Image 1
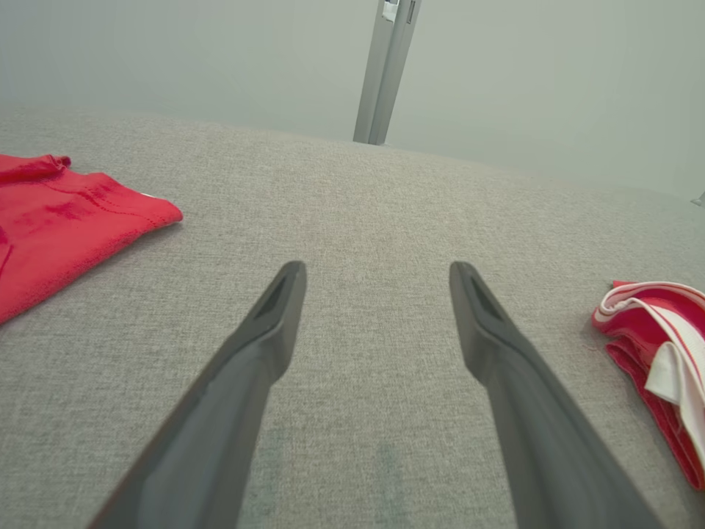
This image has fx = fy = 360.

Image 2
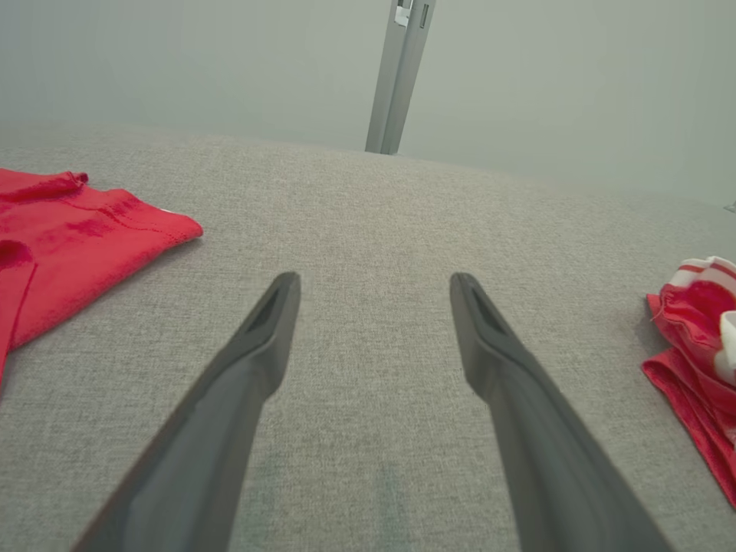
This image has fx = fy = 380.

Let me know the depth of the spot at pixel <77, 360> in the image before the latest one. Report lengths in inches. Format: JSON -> {"result_in": 6.2}
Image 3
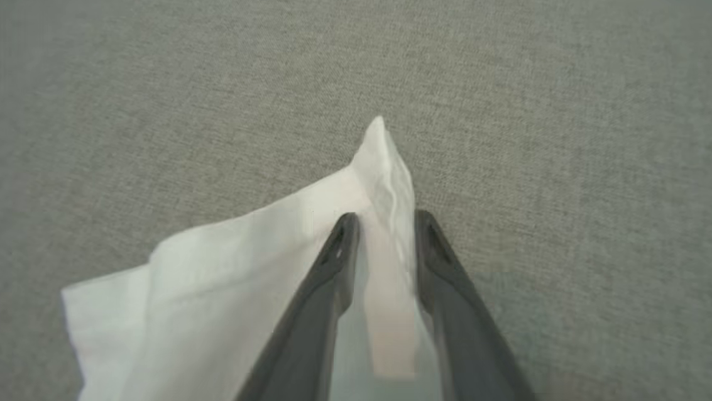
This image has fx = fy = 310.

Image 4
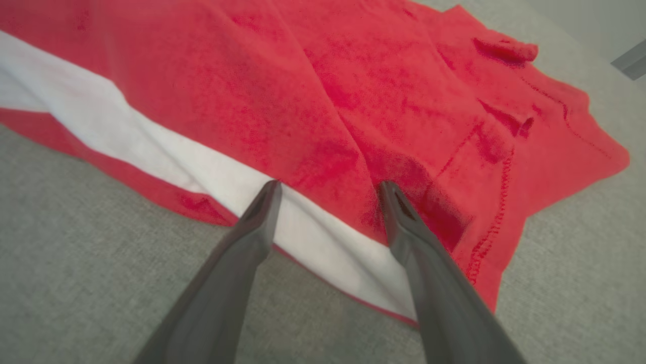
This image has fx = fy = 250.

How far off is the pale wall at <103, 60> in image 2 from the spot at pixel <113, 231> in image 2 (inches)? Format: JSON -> {"result_in": 21.8}
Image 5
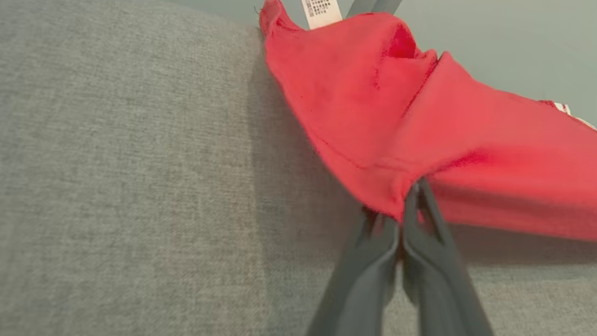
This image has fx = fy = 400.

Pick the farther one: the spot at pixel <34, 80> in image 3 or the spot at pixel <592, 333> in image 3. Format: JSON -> {"result": "spot at pixel <34, 80> in image 3"}
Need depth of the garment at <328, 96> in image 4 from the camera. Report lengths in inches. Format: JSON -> {"result_in": 4.6}
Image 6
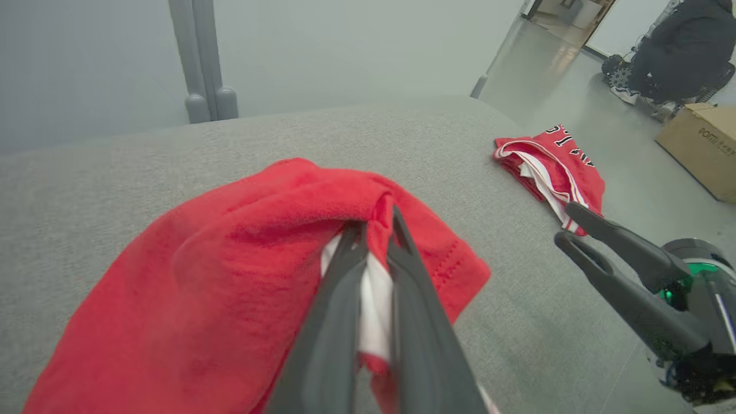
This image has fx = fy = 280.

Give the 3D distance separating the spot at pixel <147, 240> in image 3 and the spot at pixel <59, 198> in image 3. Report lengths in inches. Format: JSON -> {"result_in": 1.9}
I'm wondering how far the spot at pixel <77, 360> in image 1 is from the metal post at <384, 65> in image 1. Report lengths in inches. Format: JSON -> {"result_in": 26.5}
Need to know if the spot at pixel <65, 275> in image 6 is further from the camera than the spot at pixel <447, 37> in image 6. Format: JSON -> {"result": false}
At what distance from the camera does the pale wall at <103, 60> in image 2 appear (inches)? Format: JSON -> {"result_in": 22.3}
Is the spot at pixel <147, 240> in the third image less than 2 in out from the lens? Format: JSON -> {"result": false}
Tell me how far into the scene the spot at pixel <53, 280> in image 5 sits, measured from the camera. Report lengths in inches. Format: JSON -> {"result_in": 4.9}
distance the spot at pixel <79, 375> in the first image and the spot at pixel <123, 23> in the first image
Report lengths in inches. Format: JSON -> {"result_in": 25.1}
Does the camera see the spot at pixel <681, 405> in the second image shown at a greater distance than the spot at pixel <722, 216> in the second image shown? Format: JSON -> {"result": false}
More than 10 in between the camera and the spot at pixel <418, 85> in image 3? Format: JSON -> {"result": false}
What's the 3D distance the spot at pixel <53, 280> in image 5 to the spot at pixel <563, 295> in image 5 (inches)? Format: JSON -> {"result_in": 8.3}
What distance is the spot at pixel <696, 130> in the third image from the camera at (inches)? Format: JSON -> {"result_in": 4.2}
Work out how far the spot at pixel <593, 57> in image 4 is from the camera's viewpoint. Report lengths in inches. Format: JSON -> {"result_in": 7.8}
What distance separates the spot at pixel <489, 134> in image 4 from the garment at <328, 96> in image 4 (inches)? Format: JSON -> {"result_in": 3.3}
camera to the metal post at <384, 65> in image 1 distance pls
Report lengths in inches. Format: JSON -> {"result_in": 25.7}
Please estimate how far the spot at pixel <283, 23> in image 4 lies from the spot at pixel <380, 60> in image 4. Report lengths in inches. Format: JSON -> {"result_in": 2.2}
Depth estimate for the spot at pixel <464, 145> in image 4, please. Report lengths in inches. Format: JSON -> {"result_in": 4.8}
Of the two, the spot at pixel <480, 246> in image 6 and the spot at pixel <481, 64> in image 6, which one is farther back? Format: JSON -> {"result": "spot at pixel <481, 64> in image 6"}
